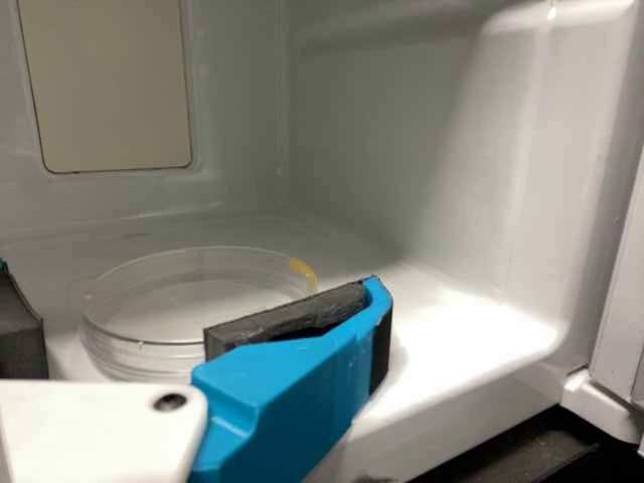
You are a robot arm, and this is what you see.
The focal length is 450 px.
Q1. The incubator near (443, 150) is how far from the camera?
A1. About 22.7cm

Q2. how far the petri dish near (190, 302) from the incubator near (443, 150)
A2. About 14.4cm

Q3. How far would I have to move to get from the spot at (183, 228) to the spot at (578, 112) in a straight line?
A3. About 25.7cm

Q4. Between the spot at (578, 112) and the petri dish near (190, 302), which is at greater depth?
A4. The petri dish near (190, 302)

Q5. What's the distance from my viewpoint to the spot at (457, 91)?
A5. About 21.4cm

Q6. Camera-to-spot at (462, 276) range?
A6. About 22.6cm

